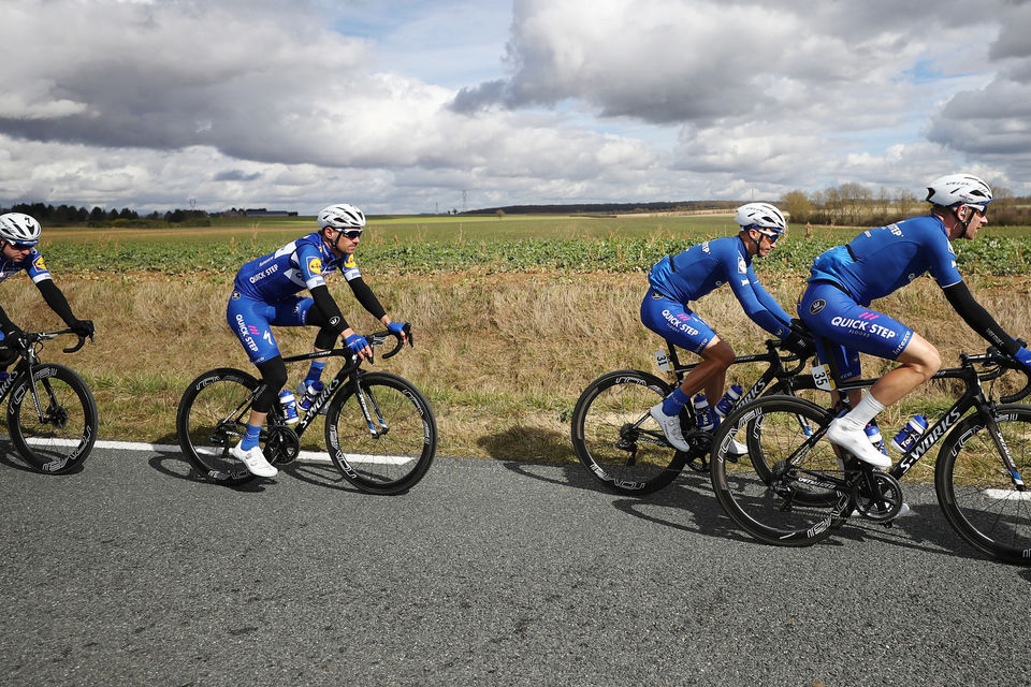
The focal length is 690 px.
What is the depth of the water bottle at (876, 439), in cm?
433.6
